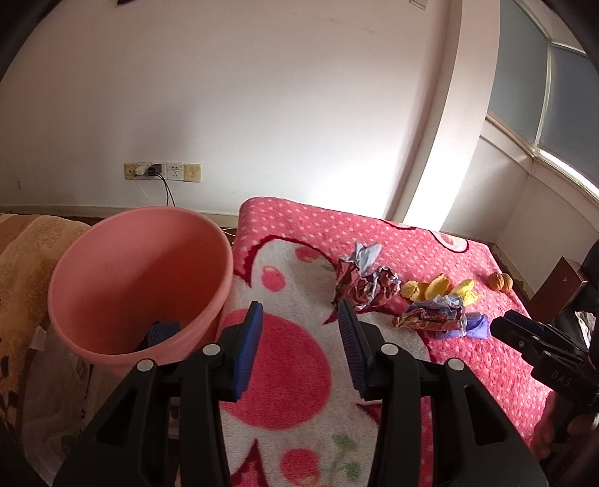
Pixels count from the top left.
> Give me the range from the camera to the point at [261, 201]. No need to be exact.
Approximately 35 cm.
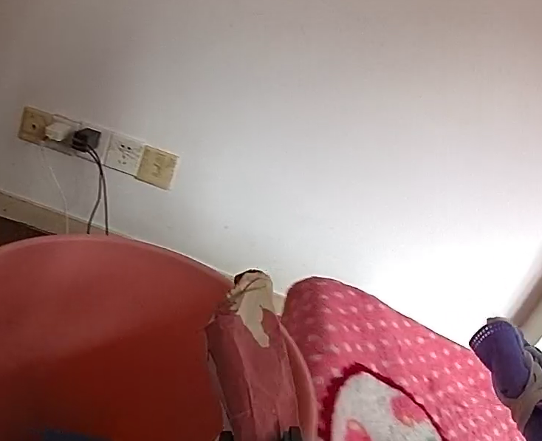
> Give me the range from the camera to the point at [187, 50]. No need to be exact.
Approximately 94 cm.
